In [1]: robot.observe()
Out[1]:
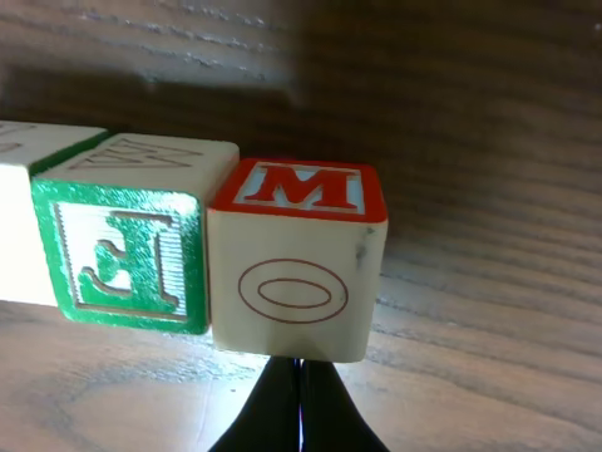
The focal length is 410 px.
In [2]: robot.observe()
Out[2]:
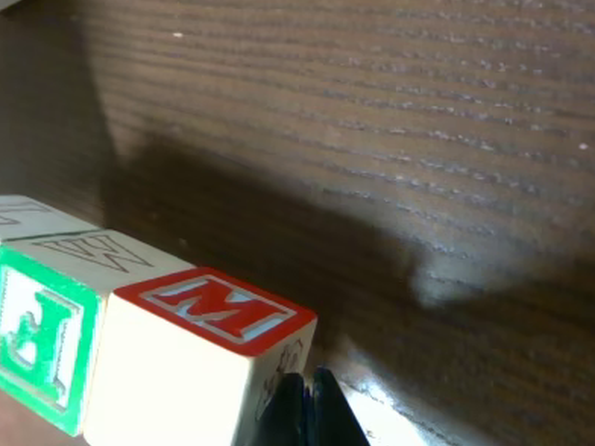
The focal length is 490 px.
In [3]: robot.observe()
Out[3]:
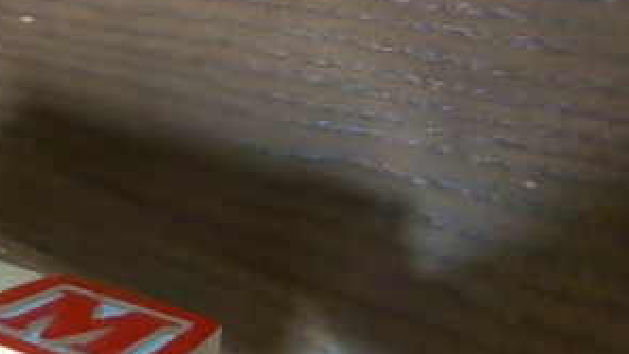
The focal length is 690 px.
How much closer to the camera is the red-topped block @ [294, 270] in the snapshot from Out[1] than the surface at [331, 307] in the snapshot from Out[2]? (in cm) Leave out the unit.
4.7

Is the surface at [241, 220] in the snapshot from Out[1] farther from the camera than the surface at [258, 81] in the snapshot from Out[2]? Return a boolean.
False

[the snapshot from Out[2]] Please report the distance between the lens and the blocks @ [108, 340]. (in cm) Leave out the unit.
9.0

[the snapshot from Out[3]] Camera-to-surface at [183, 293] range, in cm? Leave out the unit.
12.8

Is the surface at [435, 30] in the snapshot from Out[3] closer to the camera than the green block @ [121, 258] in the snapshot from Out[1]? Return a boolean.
False

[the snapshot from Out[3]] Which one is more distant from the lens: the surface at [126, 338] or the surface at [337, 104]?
surface at [337, 104]

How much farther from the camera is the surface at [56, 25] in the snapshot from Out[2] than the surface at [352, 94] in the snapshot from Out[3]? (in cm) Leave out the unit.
5.0

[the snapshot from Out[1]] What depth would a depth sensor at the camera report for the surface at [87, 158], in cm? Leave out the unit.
7.3

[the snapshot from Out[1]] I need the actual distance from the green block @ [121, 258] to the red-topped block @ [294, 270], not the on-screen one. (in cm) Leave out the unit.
2.9

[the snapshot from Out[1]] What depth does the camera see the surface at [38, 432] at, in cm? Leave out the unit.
14.5

